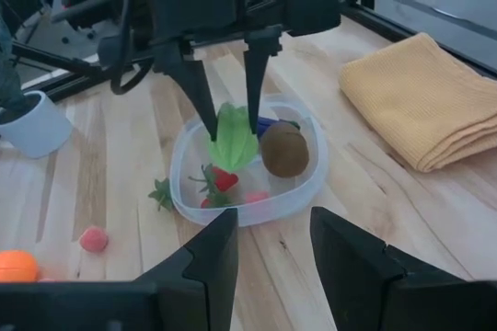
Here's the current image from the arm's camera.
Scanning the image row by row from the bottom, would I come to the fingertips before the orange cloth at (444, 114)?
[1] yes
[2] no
1
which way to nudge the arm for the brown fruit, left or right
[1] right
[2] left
1
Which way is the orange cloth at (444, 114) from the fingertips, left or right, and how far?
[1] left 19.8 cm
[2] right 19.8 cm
2
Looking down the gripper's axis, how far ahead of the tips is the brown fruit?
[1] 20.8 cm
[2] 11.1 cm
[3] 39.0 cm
1
